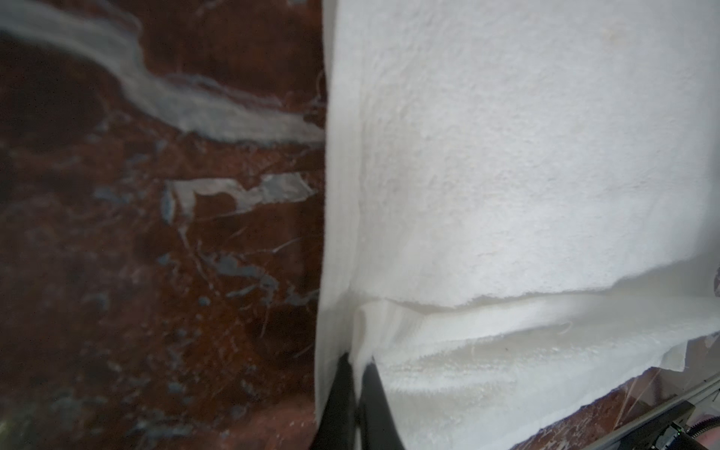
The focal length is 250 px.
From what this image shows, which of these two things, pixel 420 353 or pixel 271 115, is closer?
pixel 271 115

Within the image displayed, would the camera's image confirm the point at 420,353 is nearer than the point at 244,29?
No

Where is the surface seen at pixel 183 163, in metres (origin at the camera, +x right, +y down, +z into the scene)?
(-0.042, -0.014, 0.061)

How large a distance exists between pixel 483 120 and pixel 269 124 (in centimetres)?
6.1

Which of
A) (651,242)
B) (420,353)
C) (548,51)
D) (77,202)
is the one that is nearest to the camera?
(77,202)

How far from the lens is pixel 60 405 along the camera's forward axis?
0.065m

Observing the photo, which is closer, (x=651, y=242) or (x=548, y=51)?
(x=548, y=51)

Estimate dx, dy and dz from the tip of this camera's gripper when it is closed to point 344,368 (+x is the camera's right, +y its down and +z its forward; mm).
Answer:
(-4, -7, -11)

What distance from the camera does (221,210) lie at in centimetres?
6.7

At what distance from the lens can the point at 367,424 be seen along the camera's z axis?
0.062 m

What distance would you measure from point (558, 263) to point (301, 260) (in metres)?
0.108

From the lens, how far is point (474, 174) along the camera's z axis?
0.080 metres

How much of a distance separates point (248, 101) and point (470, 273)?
0.089 meters

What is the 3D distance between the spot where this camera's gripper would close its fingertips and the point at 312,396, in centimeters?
2.0

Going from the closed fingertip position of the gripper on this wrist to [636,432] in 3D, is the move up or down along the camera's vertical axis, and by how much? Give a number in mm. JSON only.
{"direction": "down", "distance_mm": 185}

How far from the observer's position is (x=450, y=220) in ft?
0.278

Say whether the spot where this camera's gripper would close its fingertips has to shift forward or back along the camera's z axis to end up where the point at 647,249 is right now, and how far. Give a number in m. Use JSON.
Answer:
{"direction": "forward", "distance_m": 0.043}

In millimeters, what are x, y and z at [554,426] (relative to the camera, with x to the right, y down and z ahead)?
(158, 152, 202)

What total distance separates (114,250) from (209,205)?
0.076 ft

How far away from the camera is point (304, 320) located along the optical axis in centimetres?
8.6

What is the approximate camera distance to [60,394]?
0.065 meters

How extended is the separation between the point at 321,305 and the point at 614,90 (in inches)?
4.94

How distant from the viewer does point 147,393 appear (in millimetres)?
73

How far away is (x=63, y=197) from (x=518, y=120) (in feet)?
0.391

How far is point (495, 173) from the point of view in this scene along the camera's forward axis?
82mm

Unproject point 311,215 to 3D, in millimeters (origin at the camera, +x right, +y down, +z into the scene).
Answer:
(-14, -2, 76)

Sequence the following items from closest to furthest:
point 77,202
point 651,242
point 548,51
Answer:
point 77,202 → point 548,51 → point 651,242
